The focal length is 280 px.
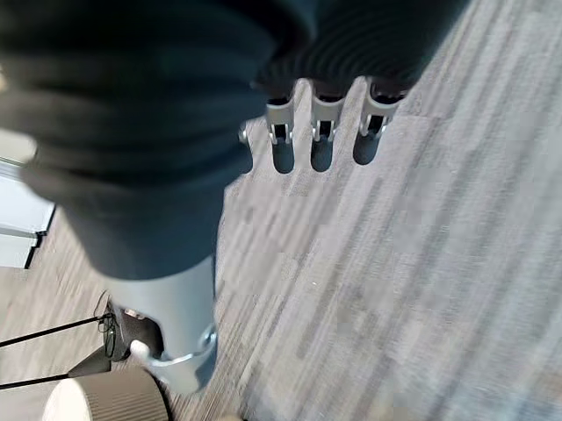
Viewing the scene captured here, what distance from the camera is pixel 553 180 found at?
0.48 meters

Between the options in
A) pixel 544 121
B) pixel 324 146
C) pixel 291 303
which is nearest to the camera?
pixel 324 146

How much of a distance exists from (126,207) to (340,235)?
69.3 centimetres

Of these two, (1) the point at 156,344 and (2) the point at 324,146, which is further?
(2) the point at 324,146

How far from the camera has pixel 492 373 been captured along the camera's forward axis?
48.3 centimetres

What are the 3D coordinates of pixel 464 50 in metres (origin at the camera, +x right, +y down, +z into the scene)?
(0.426, -0.377, 0.600)

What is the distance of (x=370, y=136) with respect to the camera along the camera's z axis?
0.554 feet

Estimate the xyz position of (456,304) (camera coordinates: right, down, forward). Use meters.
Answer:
(0.361, 0.158, 0.534)

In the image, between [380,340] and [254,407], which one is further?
[254,407]

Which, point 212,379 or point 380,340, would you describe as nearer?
point 380,340

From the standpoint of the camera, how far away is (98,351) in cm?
133.7

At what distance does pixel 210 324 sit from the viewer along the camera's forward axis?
76mm

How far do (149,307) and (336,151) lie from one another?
2.486 feet

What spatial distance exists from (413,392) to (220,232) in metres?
0.71

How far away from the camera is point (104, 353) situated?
128.4cm

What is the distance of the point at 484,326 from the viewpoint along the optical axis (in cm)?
50.1

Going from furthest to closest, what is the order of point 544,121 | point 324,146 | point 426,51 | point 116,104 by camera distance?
1. point 544,121
2. point 324,146
3. point 426,51
4. point 116,104

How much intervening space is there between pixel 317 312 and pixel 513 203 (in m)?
0.47

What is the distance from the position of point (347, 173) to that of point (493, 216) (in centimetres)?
32.0

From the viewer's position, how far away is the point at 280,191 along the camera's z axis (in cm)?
85.8

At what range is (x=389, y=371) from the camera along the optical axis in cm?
58.6

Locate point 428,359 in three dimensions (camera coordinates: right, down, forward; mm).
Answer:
(316, 269, 545)

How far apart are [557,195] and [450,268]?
21.1 centimetres
